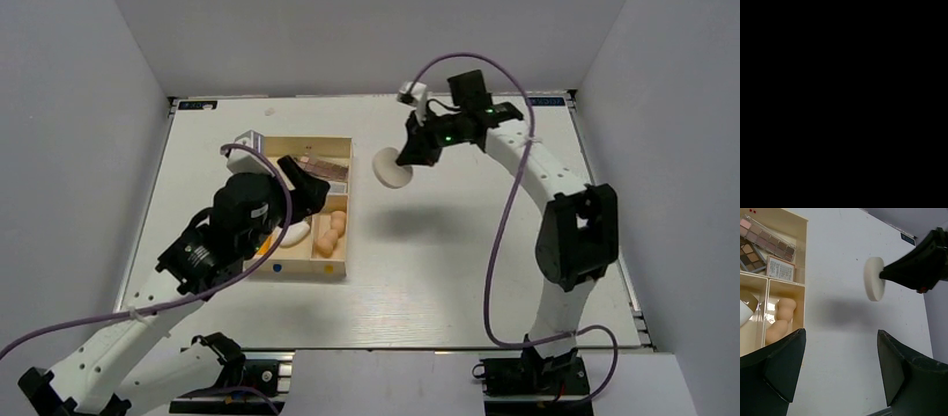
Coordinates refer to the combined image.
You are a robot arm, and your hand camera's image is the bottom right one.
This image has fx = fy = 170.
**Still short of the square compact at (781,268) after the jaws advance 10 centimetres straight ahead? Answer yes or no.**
yes

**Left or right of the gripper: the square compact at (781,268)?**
Easy: left.

